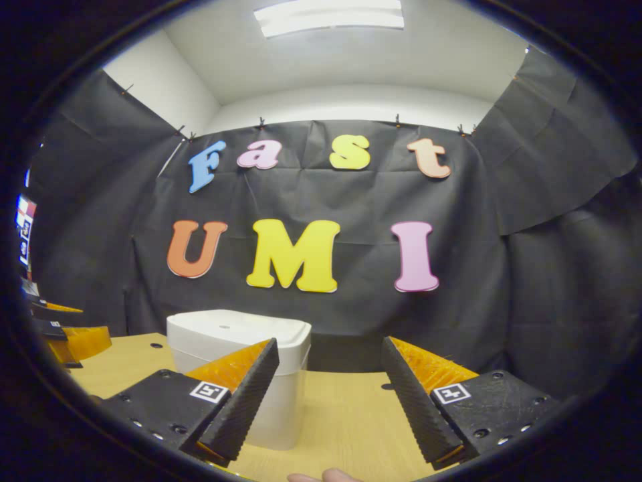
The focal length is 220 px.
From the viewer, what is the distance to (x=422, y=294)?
26.97 inches

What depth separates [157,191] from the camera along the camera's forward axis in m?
0.977

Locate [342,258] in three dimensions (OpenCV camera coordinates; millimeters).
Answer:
(81, 73, 794)

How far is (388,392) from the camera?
450 mm

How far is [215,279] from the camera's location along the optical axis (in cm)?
80.3

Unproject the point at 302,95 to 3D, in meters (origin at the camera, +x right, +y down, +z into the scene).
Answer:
(-0.214, -1.650, 1.654)

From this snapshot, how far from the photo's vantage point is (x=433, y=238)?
2.383ft

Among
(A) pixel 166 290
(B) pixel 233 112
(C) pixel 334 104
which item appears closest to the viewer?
(A) pixel 166 290

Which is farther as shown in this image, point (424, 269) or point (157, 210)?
point (157, 210)

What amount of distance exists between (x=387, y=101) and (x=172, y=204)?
1872 millimetres

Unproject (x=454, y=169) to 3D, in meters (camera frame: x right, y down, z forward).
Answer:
(0.598, -0.376, 0.781)

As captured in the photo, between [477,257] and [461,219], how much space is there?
0.602 ft

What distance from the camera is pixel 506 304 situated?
1.861 feet

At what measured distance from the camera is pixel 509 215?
1.949ft

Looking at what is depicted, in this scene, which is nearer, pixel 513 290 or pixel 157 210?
pixel 513 290

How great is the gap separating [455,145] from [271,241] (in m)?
1.033

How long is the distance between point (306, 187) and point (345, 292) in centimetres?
53.1

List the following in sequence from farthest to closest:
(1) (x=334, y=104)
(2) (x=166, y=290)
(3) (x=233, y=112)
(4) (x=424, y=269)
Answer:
(3) (x=233, y=112) > (1) (x=334, y=104) > (2) (x=166, y=290) > (4) (x=424, y=269)

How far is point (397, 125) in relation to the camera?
0.950m

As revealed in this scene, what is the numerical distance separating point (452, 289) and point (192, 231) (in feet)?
3.774

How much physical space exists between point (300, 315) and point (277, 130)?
110.1 cm

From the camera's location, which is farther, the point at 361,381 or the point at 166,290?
the point at 166,290

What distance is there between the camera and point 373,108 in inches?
56.07
